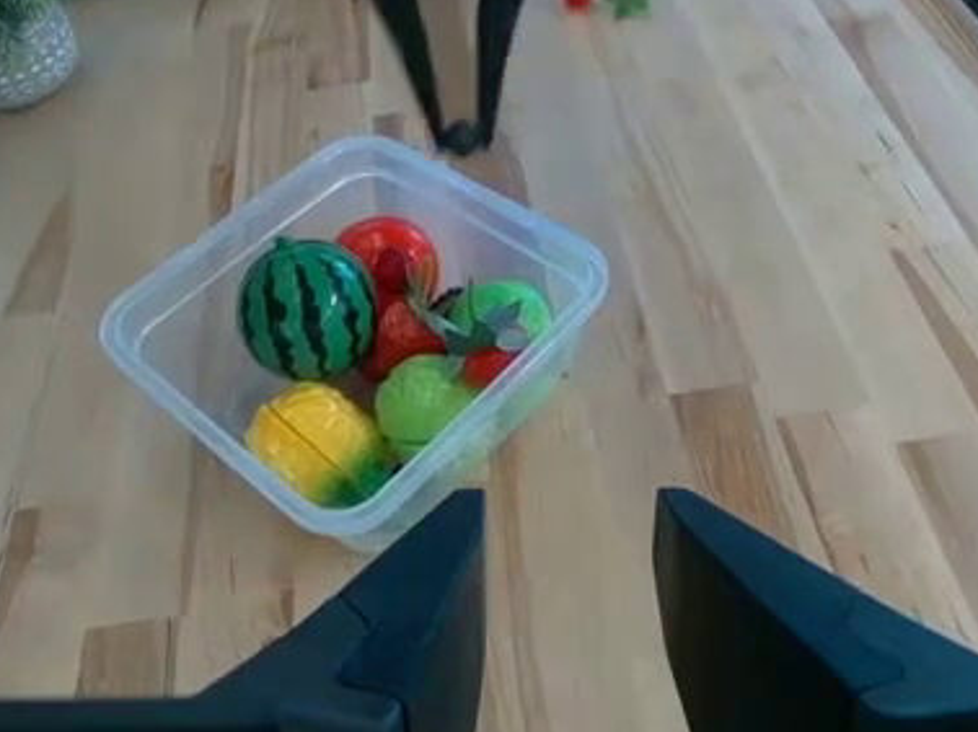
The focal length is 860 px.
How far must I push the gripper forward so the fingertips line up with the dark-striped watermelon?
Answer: 26.4 cm
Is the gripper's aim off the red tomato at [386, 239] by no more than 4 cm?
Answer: no
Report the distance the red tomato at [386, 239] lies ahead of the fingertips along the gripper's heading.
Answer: 30.2 cm
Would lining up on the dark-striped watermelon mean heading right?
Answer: no
